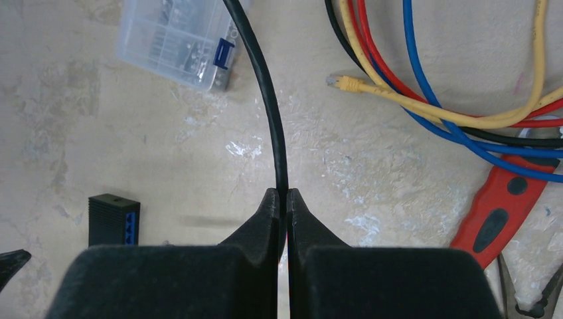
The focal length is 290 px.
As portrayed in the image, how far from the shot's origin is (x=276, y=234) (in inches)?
3.39

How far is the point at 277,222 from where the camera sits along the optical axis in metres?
0.097

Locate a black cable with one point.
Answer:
(265,100)

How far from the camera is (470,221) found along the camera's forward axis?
0.232 meters

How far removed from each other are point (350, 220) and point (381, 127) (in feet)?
0.307

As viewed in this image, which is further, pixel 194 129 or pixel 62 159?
pixel 62 159

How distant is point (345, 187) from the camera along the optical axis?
0.282 metres

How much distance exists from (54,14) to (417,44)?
508 millimetres

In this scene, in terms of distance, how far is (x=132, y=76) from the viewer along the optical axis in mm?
376

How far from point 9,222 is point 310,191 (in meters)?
0.570

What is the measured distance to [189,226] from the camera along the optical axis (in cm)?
35.8

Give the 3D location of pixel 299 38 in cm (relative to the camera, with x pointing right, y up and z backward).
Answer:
(1.2, 12.5, -28.8)

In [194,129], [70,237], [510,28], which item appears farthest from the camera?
[70,237]

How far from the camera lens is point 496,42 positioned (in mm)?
228

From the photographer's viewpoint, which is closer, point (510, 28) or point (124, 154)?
point (510, 28)

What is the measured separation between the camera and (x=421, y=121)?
231 millimetres

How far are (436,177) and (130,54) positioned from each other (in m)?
0.338

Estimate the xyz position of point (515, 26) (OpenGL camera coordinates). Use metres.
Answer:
(0.179, 0.107, -0.222)
